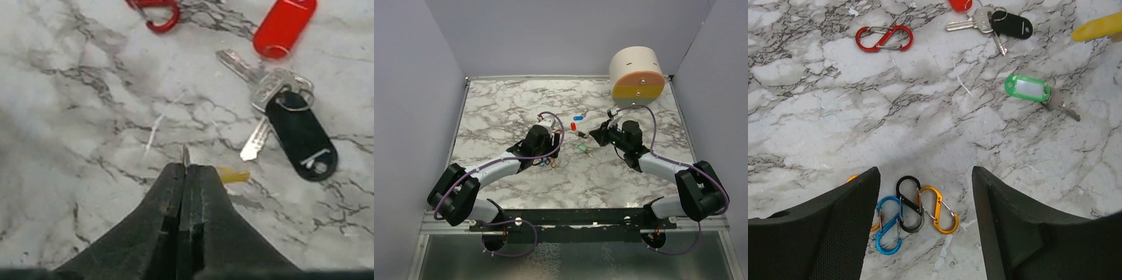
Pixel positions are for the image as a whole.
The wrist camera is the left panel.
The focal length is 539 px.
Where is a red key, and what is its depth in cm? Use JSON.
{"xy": [284, 21], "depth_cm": 29.4}
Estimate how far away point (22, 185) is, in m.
0.306
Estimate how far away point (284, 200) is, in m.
0.259
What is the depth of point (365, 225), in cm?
24.4
